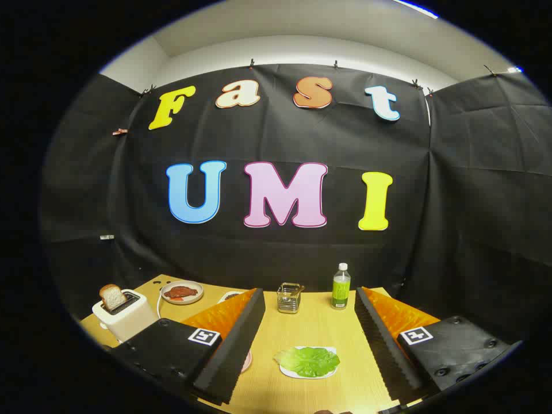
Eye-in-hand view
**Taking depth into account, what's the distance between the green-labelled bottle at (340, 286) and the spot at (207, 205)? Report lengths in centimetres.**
approx. 69.9 cm

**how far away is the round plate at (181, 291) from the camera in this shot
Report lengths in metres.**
approx. 0.697 m

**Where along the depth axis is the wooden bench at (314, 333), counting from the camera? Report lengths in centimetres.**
approx. 46.0 cm

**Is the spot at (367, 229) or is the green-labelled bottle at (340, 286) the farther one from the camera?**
the spot at (367, 229)

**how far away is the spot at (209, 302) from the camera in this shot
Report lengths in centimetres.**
approx. 67.4 cm

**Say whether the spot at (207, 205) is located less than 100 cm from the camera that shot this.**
yes

